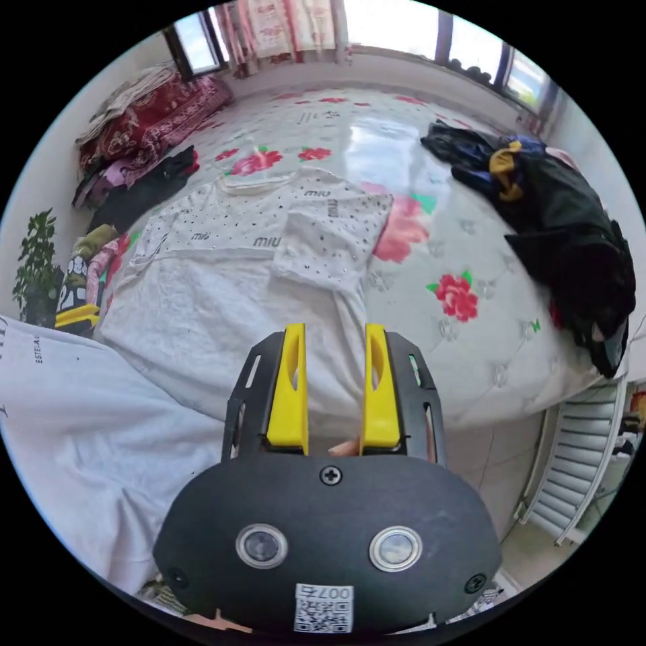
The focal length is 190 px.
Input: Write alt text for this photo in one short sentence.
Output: Fisheye view of a black and yellow gripper in front of a white shirt spread on a floral-covered bed, with piles of clothes on either side.
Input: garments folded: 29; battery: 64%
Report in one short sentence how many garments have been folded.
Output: 29 garments have been folded.
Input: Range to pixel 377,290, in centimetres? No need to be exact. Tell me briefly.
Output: Around 24 centimetres.
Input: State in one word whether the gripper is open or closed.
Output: Open
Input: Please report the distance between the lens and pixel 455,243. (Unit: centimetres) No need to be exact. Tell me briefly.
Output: 25 centimetres from the camera.
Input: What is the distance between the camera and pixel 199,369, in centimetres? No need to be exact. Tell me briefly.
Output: I'd say 23 centimetres.
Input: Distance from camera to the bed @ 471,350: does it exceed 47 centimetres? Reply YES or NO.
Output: NO.
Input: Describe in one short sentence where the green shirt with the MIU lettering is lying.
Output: The shirt with the MIU lettering is white, not green, and it is lying on the bed.
